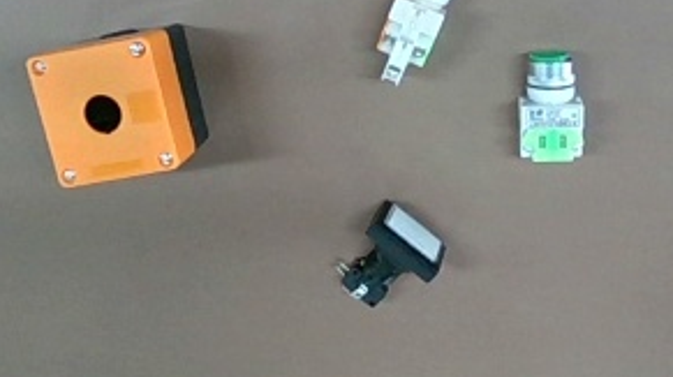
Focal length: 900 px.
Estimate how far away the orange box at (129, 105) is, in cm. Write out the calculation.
True span ~ 8.8 cm
Opposite edges: (44, 125), (198, 90)
Span in the image = sqrt((198 - 44)**2 + (125 - 90)**2) = 158 px
Depth = focal length * true span / span in the image = 900 * 8.8 / 158 = 50.1 cm
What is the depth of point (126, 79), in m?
0.497
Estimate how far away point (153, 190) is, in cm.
57.7
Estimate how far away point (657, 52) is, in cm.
55.0
